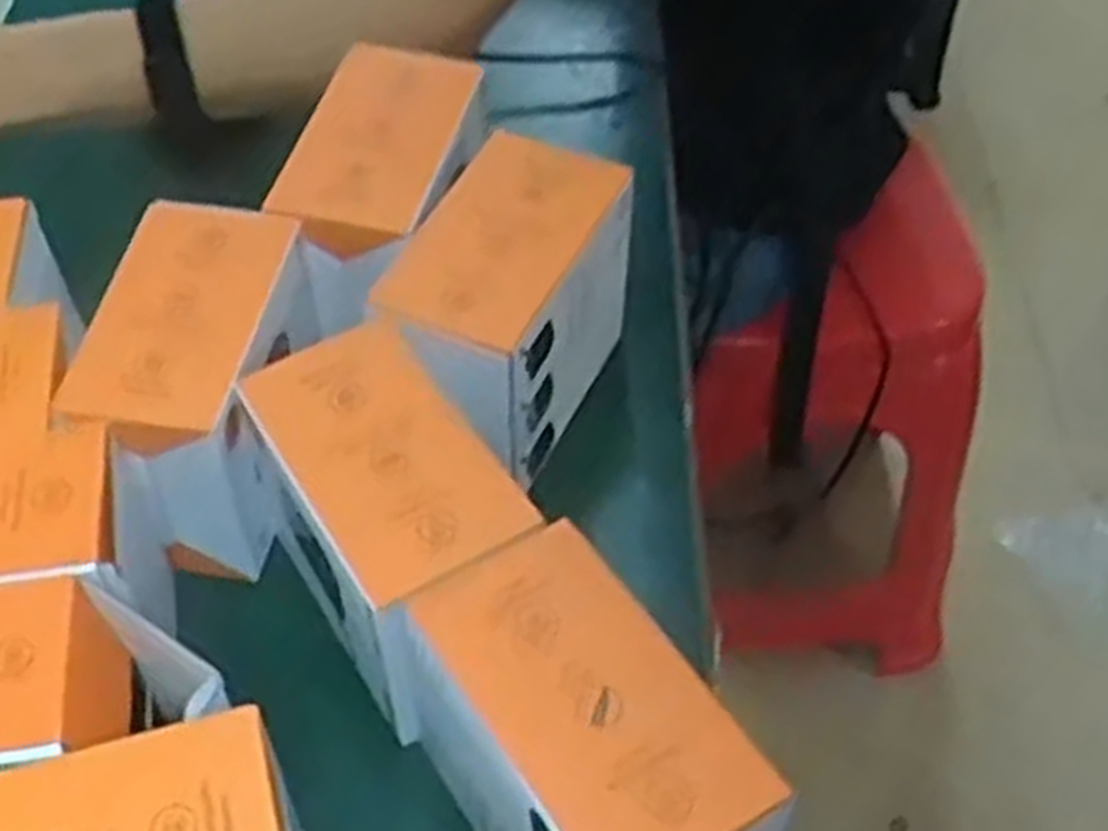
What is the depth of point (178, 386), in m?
0.474
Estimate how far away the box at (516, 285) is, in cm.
51.5
